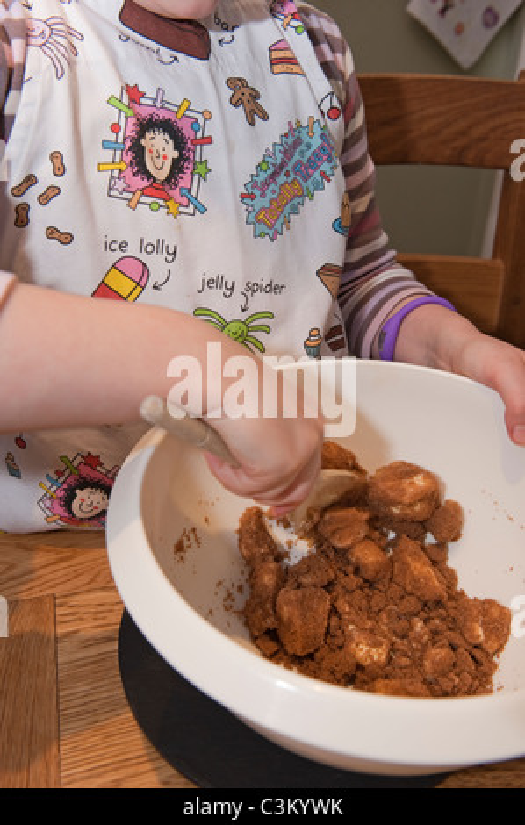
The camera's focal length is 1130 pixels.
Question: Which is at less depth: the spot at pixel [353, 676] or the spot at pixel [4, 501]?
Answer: spot at pixel [353, 676]

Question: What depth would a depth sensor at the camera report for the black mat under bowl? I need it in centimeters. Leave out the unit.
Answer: 64.9

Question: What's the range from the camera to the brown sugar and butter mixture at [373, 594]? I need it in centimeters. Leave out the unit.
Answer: 72.3

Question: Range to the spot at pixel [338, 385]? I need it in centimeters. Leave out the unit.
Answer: 76.1

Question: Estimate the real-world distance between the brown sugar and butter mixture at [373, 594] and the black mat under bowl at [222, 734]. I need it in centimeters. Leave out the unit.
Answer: 13.8

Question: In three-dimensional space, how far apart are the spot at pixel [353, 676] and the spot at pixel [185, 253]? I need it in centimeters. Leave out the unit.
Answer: 31.3

